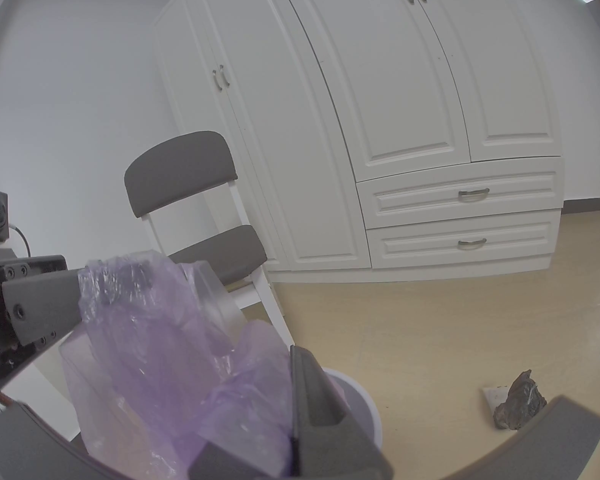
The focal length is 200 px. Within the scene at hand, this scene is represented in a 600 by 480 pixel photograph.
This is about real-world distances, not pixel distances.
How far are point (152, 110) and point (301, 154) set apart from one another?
865 millimetres

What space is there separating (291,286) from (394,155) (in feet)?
2.525

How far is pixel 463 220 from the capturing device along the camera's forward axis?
577mm

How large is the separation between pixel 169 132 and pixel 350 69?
928 millimetres

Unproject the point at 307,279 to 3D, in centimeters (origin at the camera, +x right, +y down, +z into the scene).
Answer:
(4.2, 20.0, 99.6)

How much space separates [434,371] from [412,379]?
0.066 m

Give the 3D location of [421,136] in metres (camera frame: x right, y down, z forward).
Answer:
(0.388, -0.327, 0.532)

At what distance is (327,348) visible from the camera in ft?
1.977

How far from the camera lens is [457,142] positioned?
0.491m

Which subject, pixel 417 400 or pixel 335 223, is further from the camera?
pixel 335 223

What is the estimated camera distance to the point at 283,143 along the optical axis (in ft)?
2.373

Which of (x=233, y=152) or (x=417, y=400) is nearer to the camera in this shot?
(x=417, y=400)

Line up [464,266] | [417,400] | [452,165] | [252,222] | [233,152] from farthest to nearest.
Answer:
[252,222], [233,152], [464,266], [452,165], [417,400]

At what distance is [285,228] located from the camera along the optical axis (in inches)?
35.50

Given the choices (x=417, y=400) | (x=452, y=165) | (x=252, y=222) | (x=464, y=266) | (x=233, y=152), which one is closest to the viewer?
(x=417, y=400)

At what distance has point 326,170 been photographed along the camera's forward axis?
2.321 ft

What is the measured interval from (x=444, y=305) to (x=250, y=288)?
66.9 cm

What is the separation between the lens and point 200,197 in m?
1.017

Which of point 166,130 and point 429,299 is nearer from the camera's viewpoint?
point 429,299

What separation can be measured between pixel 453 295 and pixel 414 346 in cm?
27.6

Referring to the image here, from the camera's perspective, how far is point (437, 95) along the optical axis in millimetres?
454

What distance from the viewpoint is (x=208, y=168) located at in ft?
1.911

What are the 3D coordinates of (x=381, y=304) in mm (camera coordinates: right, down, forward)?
(320, 244, 716)
